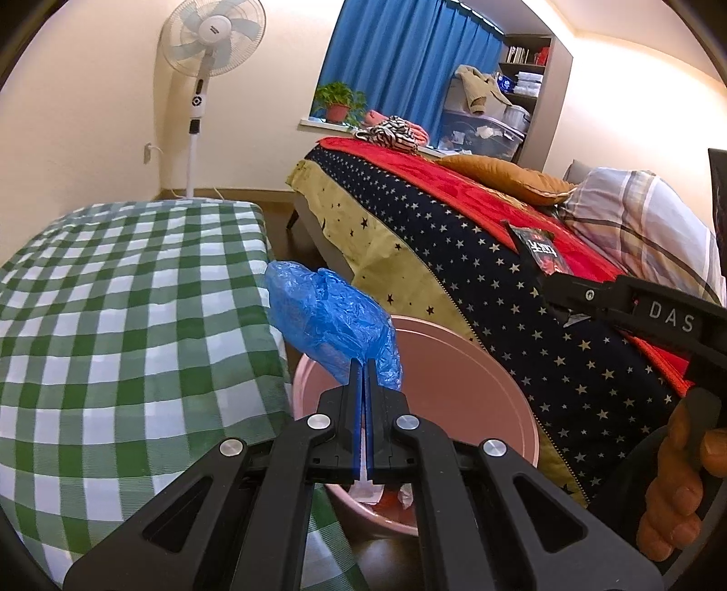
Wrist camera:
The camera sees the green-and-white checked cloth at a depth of 0.18 meters.
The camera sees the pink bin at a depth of 0.34 meters.
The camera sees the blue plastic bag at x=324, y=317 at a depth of 0.12 meters.
